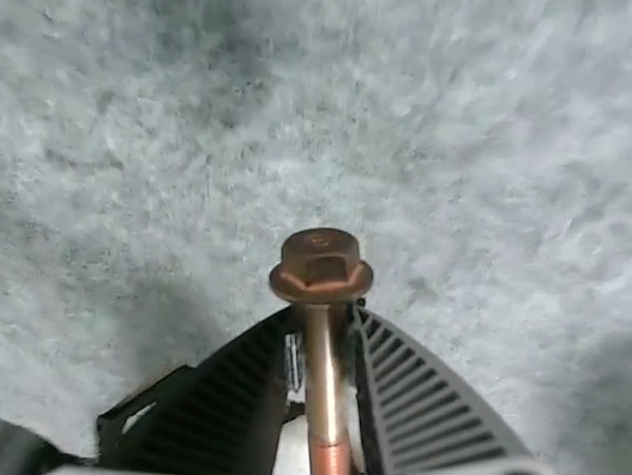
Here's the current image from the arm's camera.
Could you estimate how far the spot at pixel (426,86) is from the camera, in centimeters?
15.2 centimeters.
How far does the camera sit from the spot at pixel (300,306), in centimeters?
11.5 centimeters.
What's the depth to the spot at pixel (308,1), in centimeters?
14.2 centimeters.
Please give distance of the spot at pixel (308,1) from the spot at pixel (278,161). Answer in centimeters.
4.8 centimeters.
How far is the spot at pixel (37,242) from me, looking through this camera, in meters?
0.203 meters.
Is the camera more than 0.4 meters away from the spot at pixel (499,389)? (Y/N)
N.
